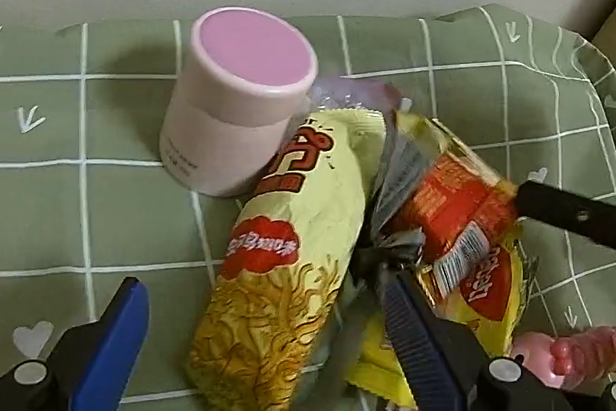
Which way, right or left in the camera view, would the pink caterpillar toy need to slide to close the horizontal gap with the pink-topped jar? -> left
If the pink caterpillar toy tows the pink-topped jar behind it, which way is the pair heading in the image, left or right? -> right
